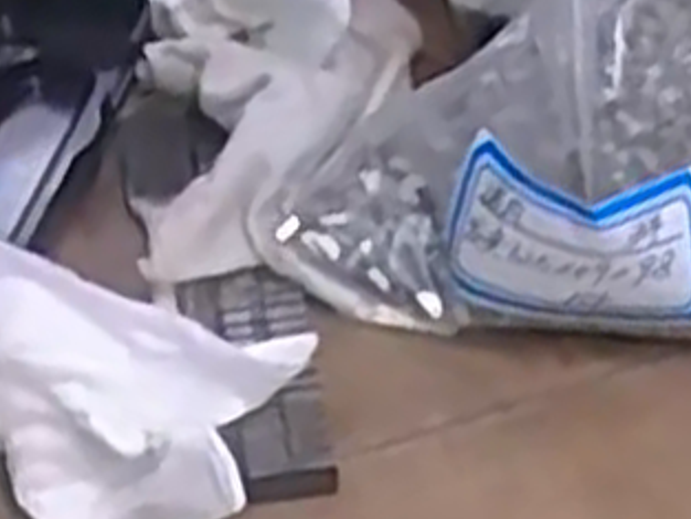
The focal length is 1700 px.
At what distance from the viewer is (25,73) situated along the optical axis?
42.4 cm

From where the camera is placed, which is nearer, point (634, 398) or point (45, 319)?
point (45, 319)

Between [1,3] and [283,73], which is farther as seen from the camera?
[1,3]

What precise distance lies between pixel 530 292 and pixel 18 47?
0.15 m

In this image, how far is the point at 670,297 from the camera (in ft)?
1.12

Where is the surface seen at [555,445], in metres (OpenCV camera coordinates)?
(0.043, 0.038, 0.349)

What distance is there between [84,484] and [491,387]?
90 mm

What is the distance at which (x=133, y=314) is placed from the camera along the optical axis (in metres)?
0.32

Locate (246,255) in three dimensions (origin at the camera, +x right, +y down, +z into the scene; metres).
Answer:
(-0.021, -0.001, 0.368)

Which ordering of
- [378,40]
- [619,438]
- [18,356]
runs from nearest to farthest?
[18,356], [619,438], [378,40]

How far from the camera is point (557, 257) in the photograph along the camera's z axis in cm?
33.3

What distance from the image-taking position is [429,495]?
340mm

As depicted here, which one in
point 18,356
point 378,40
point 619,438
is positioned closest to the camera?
point 18,356

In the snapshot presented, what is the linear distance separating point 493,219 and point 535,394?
0.04 m

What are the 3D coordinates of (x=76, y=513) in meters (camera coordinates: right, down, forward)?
(-0.051, 0.049, 0.323)

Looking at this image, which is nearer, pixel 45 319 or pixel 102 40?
pixel 45 319

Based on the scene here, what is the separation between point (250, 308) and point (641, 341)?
0.08 metres

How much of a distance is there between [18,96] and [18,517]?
0.13 m

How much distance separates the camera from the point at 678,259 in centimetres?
33.6

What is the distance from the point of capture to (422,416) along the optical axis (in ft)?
1.16

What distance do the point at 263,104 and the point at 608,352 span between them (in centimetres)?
9.0

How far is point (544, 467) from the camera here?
345mm

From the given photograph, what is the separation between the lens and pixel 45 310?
0.32 metres
